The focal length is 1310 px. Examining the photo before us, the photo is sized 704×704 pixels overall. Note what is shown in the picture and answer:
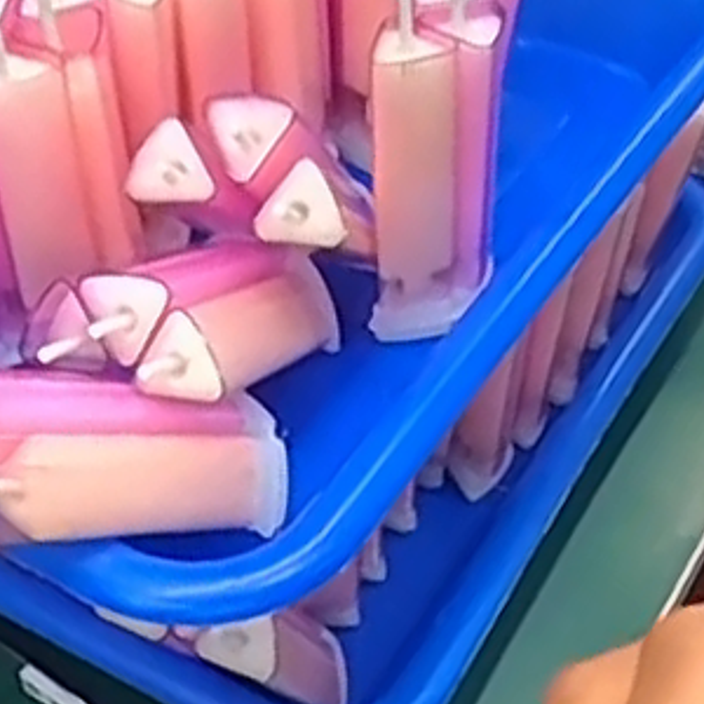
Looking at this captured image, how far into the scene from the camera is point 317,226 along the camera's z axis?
0.785ft

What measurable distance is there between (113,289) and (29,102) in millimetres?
43

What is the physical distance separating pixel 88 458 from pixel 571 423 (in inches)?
7.57

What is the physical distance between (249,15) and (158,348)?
0.300 feet

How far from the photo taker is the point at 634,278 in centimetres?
41.7

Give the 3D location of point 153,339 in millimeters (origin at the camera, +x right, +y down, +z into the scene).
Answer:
(-33, -2, 222)

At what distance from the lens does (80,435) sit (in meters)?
0.209

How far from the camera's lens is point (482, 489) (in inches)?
13.76

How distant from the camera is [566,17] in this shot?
0.371 metres

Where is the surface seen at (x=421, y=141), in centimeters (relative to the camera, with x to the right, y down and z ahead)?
(1.4, -4.1, 25.8)

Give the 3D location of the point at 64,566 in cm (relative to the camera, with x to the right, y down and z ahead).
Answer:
(-4.7, 3.5, 21.1)

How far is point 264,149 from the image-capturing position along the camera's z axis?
24.4cm

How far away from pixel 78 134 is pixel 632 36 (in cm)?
17.7

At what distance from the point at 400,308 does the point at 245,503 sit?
6.6 centimetres

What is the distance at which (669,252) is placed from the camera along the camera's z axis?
1.366 ft

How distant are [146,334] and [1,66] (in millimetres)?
56

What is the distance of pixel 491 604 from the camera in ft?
0.996

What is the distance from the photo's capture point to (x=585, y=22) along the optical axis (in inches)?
14.62
